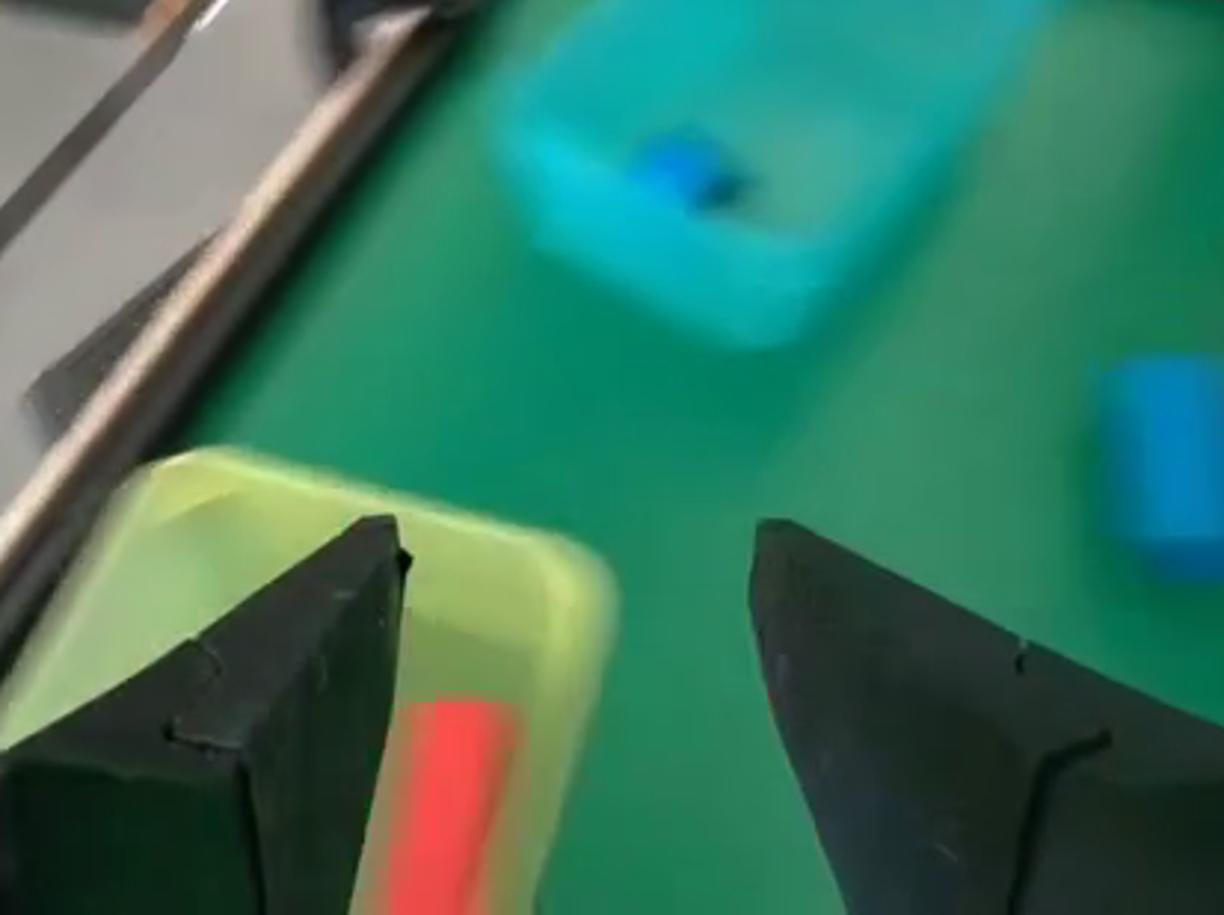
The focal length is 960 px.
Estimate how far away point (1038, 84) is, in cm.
39.2
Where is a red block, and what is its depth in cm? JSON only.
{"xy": [451, 795], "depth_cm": 25.0}
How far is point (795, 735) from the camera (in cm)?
9.3
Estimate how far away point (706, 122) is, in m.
0.401
